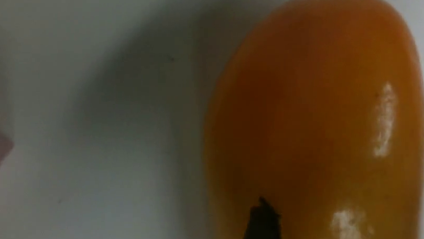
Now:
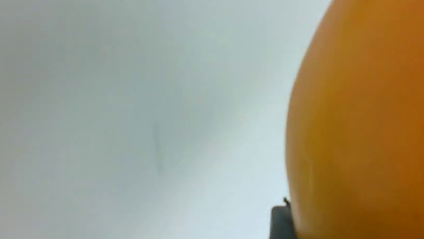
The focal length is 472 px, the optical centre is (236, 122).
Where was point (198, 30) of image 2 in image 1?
out of view
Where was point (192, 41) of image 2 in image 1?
out of view
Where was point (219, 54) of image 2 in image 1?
out of view
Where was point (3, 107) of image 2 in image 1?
out of view
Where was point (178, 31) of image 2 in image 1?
out of view
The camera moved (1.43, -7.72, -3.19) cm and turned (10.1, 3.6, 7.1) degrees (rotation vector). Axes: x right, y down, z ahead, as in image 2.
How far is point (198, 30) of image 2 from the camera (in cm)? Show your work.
In image 1: out of view, so can't triangulate
Depth ≈ 20.9 cm
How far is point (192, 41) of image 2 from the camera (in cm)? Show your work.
In image 1: out of view, so can't triangulate
Depth ≈ 20.9 cm
